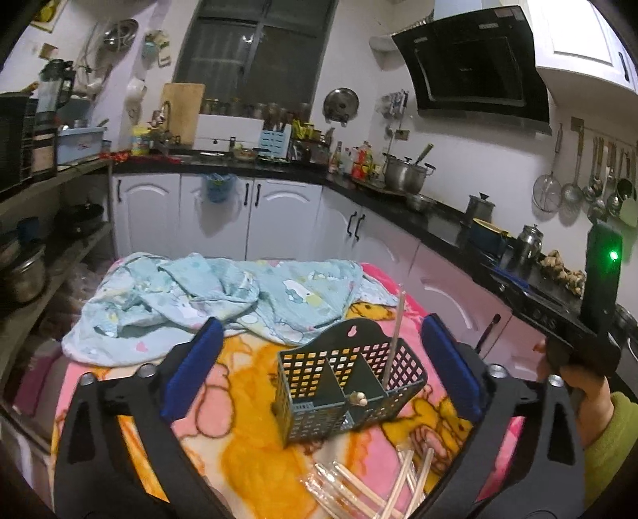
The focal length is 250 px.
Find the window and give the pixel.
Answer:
[255,52]

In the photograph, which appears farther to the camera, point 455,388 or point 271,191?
point 271,191

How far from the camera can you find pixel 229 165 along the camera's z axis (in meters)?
1.226

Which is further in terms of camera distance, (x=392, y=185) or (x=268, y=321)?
(x=392, y=185)

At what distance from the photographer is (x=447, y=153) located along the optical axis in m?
1.214

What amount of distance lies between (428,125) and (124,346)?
69.32 inches

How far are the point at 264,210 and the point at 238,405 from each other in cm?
118.9

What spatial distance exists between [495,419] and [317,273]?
0.627m

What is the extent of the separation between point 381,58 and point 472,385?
2.412 metres

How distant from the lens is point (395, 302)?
62.5cm

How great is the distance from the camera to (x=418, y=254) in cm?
76.2

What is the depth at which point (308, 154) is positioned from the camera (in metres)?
1.732

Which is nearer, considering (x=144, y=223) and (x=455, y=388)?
(x=455, y=388)

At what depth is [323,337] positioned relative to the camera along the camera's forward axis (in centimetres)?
26.5

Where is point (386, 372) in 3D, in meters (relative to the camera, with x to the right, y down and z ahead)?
(0.092, 0.162, 0.302)

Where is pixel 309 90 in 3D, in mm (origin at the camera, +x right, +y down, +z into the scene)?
(-76, -1316, 1672)

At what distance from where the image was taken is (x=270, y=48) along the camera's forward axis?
4.703 feet

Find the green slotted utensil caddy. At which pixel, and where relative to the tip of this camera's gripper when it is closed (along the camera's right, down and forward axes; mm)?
(351, 383), offset (45, 145, 175)

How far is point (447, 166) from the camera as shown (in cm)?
122.1
